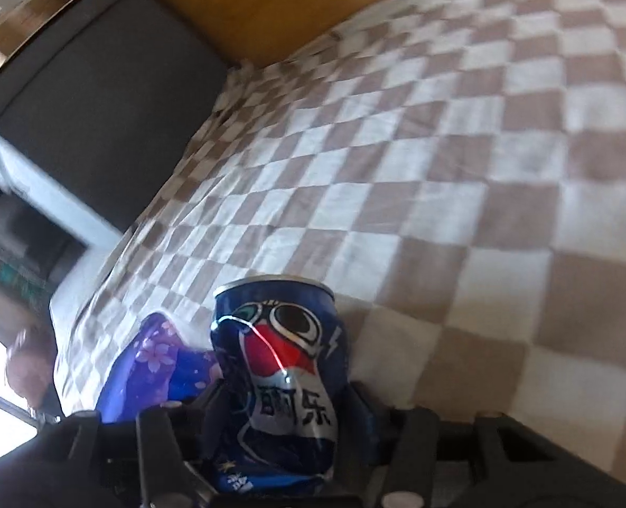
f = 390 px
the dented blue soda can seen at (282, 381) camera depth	114 mm
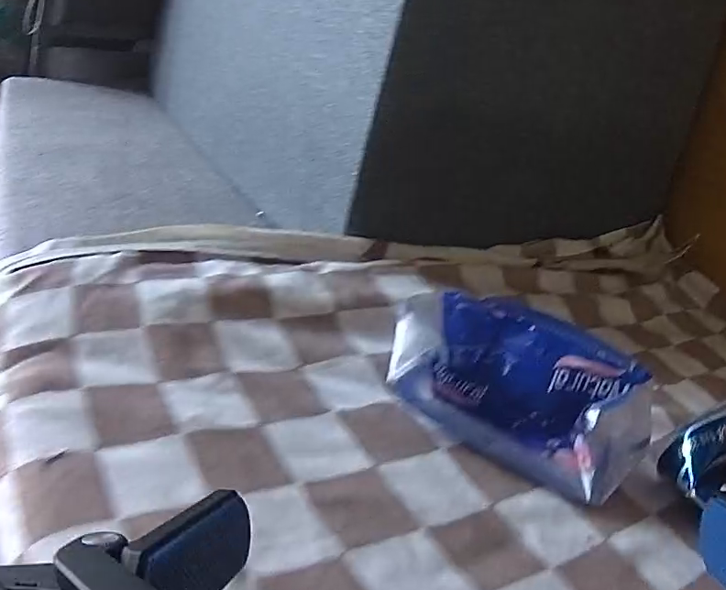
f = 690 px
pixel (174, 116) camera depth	849 mm
